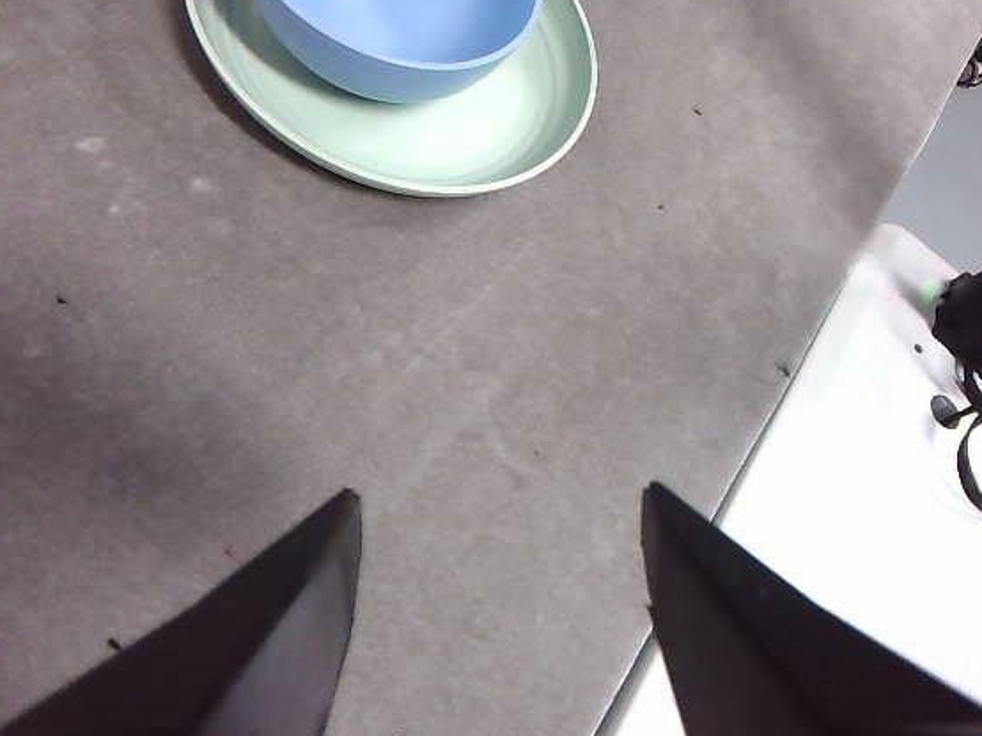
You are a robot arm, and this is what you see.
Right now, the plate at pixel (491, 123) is 31.2 cm from the gripper tips.
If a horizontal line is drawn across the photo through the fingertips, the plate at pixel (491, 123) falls above it.
